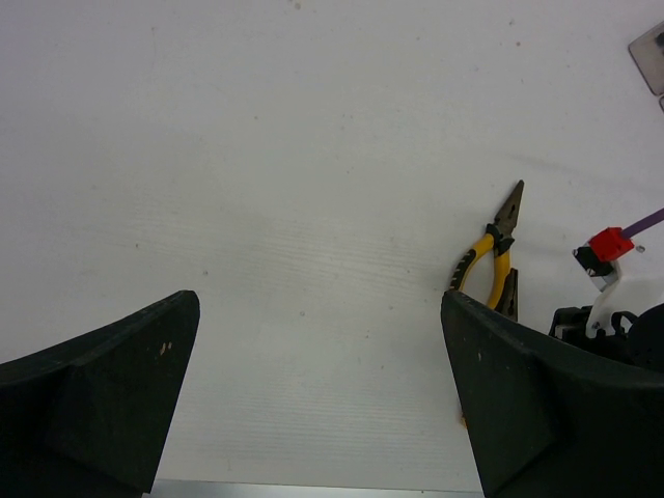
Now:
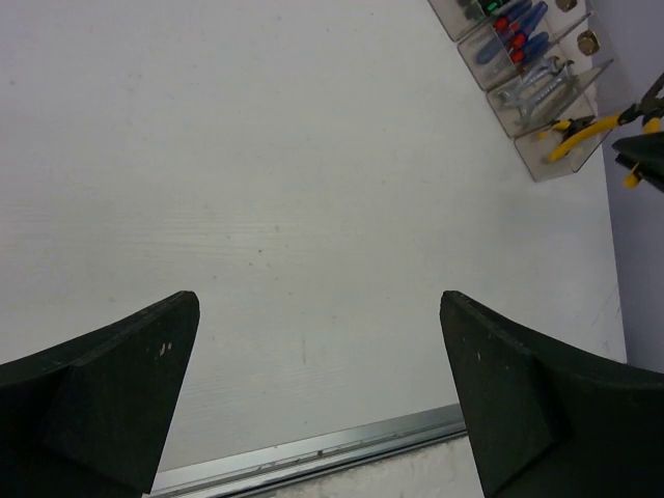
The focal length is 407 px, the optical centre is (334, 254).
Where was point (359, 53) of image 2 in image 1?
[552, 104]
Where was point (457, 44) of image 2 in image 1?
[658, 98]
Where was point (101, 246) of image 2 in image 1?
[300, 263]
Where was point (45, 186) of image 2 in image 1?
[266, 205]
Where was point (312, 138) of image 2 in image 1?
[497, 185]
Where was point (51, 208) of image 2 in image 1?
[268, 224]
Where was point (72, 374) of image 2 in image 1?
on the gripper
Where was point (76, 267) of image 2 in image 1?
[278, 279]
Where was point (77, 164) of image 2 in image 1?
[292, 189]
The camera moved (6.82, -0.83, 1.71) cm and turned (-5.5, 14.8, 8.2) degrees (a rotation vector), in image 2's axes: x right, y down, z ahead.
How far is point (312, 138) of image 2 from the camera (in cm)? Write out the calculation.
In image 1: (497, 185)
Lens distortion: small
Without the rotation = (497, 185) rotated by (5.5, -14.8, -8.2) degrees = (373, 135)
Disparity in x = 373 − 312 = 61 px
Pixels from centre = 373 − 334 = 39 px
Depth = (focal length × move right − pixels from centre × move ahead) / disparity = (407 × 6.82 − 39 × 1.71) / 61 = (2775.74 − 66.69) / 61 = 2709.05 / 61 = 44.4 cm
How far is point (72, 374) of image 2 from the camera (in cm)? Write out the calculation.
In image 1: it moves with the camera, so can't triangulate
Estimated depth ≈ 7.9 cm
